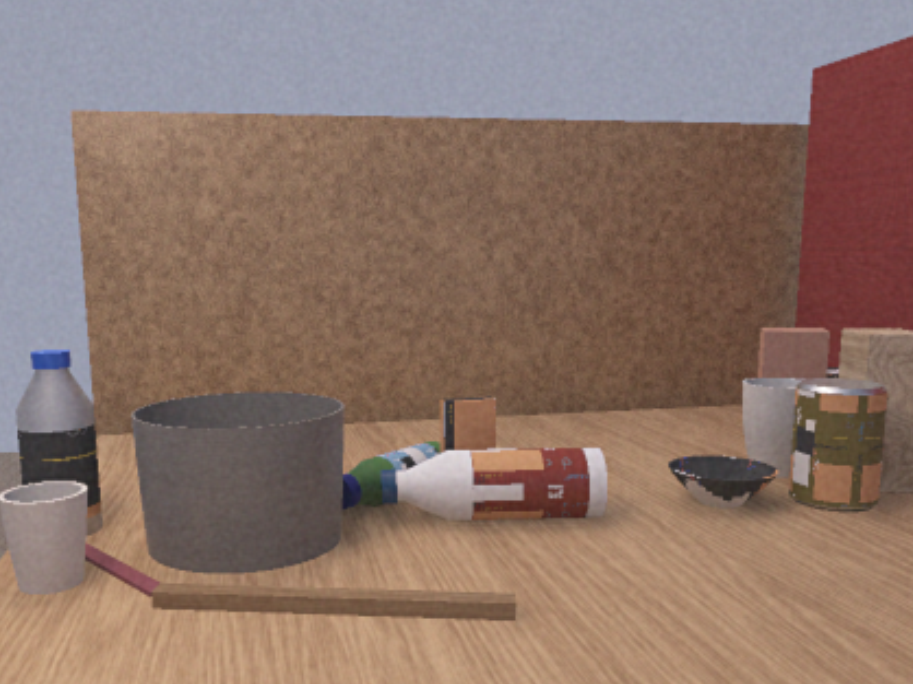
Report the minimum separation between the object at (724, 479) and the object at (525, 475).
7.5cm

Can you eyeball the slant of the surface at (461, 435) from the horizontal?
90°

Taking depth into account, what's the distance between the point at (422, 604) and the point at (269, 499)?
14.6cm

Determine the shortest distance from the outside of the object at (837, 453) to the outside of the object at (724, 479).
1.8cm

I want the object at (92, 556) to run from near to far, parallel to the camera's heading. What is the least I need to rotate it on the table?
47°

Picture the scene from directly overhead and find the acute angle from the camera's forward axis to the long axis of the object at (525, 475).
85°

